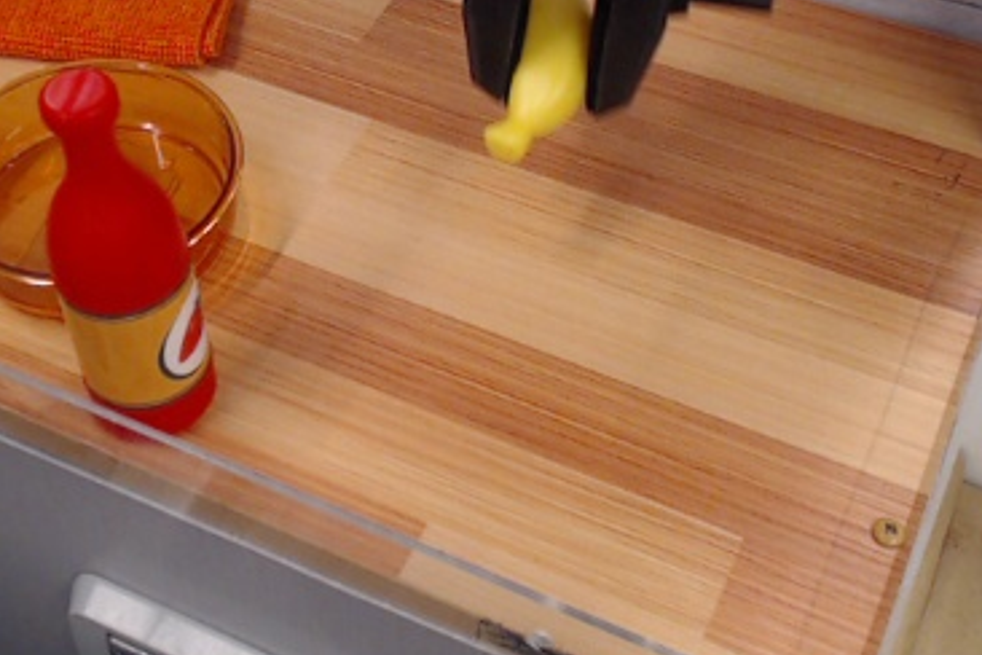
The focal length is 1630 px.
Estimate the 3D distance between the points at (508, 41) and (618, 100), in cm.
3.5
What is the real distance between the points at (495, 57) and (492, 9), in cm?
1.7
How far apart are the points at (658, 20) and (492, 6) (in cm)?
4.2
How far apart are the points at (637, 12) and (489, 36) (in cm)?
3.9
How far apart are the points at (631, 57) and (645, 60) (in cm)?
0.4
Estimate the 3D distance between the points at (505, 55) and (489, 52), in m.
0.004
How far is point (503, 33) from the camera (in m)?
0.422
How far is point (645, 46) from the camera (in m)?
0.417
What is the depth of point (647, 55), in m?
0.419
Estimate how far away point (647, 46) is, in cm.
41.6
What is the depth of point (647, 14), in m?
0.409
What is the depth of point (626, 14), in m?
0.410
